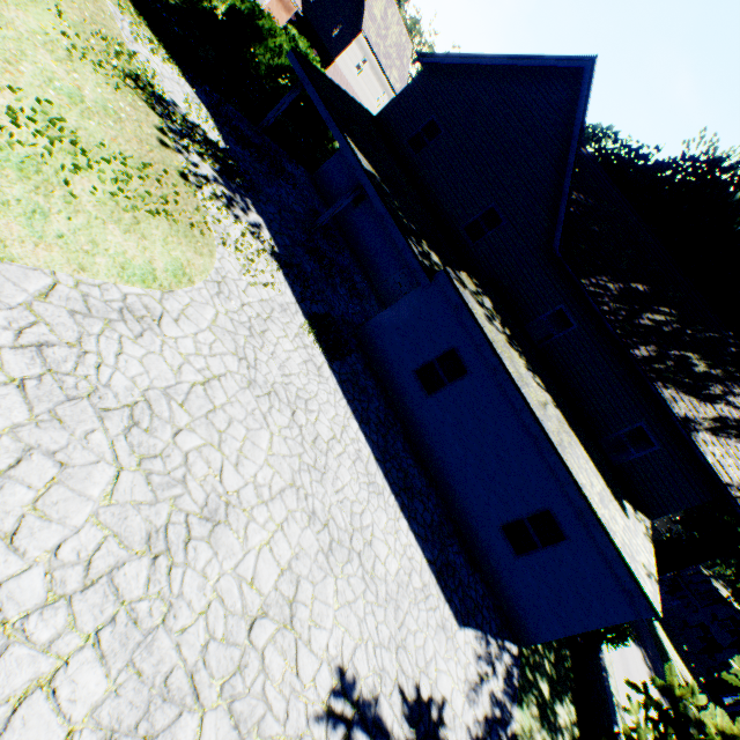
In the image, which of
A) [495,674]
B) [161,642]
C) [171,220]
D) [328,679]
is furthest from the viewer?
[495,674]

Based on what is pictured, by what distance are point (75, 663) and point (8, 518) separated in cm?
131

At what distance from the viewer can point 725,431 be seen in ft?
42.8

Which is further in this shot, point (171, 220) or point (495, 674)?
point (495, 674)

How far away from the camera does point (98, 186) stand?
19.7 ft

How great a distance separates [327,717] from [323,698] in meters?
0.19

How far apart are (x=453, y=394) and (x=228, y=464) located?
7188 millimetres

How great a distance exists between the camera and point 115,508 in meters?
3.80

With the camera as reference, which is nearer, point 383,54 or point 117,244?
point 117,244

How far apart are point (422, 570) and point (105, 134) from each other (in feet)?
34.8

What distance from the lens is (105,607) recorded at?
3.33m

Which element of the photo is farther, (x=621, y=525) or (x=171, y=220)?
(x=621, y=525)

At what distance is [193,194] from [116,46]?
14.3ft

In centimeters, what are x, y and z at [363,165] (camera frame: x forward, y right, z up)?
(1192, -20, 658)

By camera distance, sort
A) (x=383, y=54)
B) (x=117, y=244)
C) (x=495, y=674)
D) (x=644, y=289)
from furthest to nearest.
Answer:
(x=383, y=54)
(x=644, y=289)
(x=495, y=674)
(x=117, y=244)

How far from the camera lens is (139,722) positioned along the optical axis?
312 centimetres

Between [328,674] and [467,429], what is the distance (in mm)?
7123

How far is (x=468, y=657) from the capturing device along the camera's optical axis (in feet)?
25.1

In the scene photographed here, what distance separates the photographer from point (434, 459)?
11086 millimetres

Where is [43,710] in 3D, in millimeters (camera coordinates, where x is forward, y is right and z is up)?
(2732, -2412, -2515)

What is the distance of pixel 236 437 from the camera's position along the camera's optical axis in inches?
221

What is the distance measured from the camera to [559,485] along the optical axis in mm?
9688

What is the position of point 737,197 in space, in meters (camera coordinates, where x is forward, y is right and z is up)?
(17.55, 17.41, 8.20)
